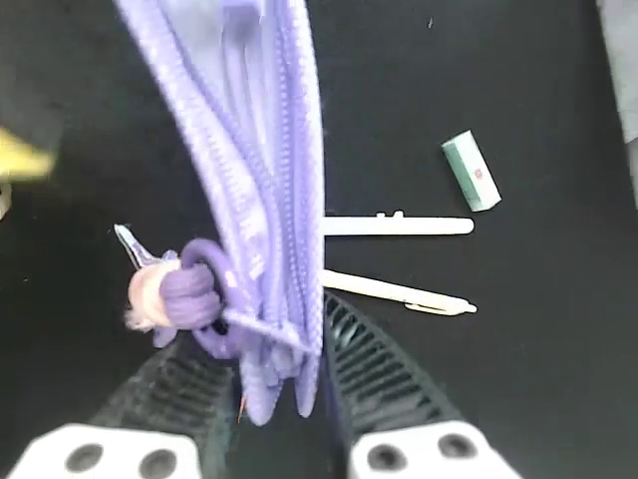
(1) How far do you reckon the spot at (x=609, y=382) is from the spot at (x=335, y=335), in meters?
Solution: 0.415 meters
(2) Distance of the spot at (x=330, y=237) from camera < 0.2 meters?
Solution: nope
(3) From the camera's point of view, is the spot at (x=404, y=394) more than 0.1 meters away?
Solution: nope
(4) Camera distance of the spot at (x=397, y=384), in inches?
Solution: 3.5 inches
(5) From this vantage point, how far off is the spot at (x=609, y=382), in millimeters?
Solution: 409 millimeters
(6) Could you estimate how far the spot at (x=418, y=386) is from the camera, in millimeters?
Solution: 88 millimeters
